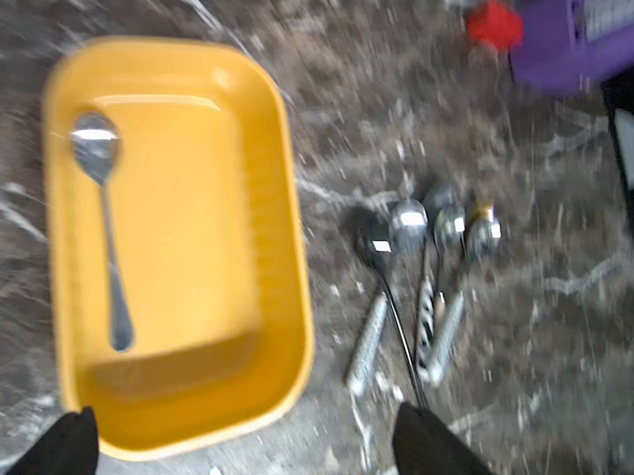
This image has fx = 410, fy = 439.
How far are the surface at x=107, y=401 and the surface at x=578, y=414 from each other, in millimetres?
533 mm

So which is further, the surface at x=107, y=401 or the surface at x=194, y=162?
the surface at x=194, y=162

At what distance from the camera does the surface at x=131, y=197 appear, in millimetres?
294 mm

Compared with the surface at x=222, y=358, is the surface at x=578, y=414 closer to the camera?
no

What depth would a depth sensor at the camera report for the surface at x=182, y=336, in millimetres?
311 mm

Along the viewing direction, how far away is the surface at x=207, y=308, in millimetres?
323 mm

